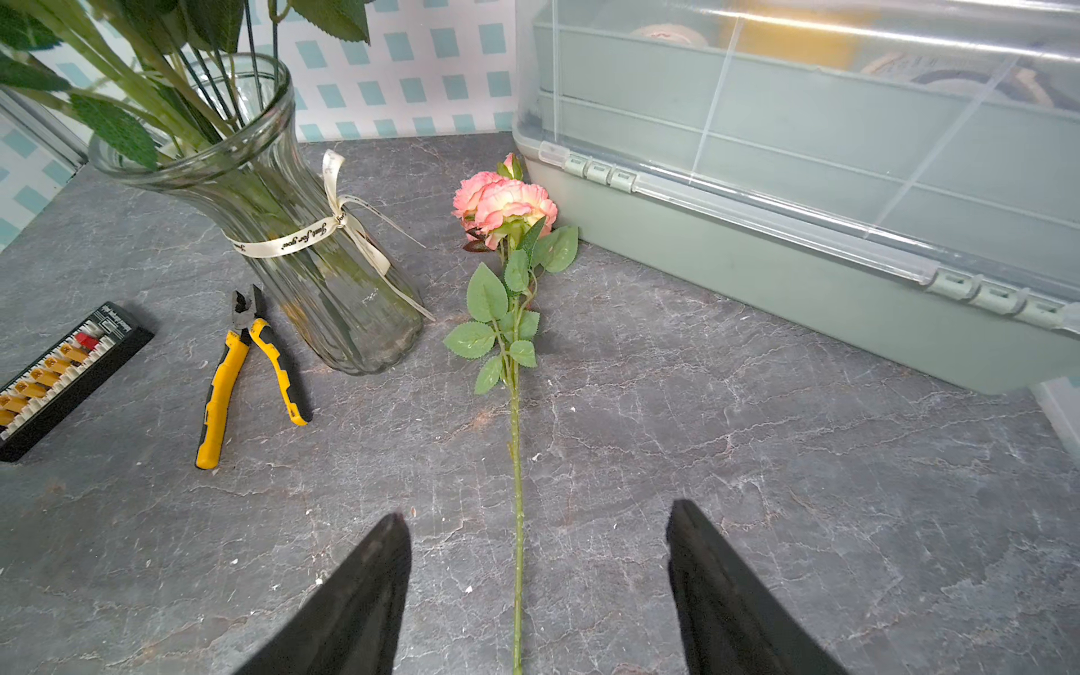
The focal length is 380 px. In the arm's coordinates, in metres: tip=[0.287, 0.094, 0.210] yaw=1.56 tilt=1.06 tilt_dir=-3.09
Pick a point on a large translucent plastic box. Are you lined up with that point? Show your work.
Large translucent plastic box: at (860, 134)
Going straight down, the gripper lands at: (561, 580)
Error right in the picture ~ 0.179 m
Error up in the picture ~ 0.191 m
Picture right, in the arm's axes = (cos(yaw), sin(yaw)) = (cos(1.56), sin(1.56)) = (0.011, 1.000)
Picture up, in the arm's axes = (-sin(yaw), cos(yaw)) = (-1.000, 0.011)
Move = error right * picture right + error up * picture up = 0.179 * (0.011, 1.000) + 0.191 * (-1.000, 0.011) = (-0.189, 0.181) m
Goal = tip + move = (0.287, 0.094) + (-0.189, 0.181) = (0.098, 0.275) m
Length of the move = sqrt((-0.189)**2 + 0.181**2) = 0.262 m
Lined up (within 0.02 m)? 0.262 >= 0.02, so no
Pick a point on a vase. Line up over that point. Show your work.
Vase: at (249, 181)
Going straight down, the gripper lands at: (561, 580)
Error right in the picture ~ -0.151 m
Error up in the picture ~ 0.155 m
Picture right, in the arm's axes = (cos(yaw), sin(yaw)) = (cos(1.56), sin(1.56)) = (0.011, 1.000)
Picture up, in the arm's axes = (-sin(yaw), cos(yaw)) = (-1.000, 0.011)
Move = error right * picture right + error up * picture up = -0.151 * (0.011, 1.000) + 0.155 * (-1.000, 0.011) = (-0.157, -0.149) m
Goal = tip + move = (0.287, 0.094) + (-0.157, -0.149) = (0.130, -0.055) m
Length of the move = sqrt((-0.157)**2 + (-0.149)**2) = 0.216 m
Already lined up (within 0.02 m)? 0.216 >= 0.02, so no
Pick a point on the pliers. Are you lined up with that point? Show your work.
Pliers: at (249, 329)
Going straight down, the gripper lands at: (561, 580)
Error right in the picture ~ -0.303 m
Error up in the picture ~ 0.193 m
Picture right, in the arm's axes = (cos(yaw), sin(yaw)) = (cos(1.56), sin(1.56)) = (0.011, 1.000)
Picture up, in the arm's axes = (-sin(yaw), cos(yaw)) = (-1.000, 0.011)
Move = error right * picture right + error up * picture up = -0.303 * (0.011, 1.000) + 0.193 * (-1.000, 0.011) = (-0.196, -0.301) m
Goal = tip + move = (0.287, 0.094) + (-0.196, -0.301) = (0.091, -0.207) m
Length of the move = sqrt((-0.196)**2 + (-0.301)**2) = 0.359 m
Lined up (within 0.02 m)? 0.359 >= 0.02, so no
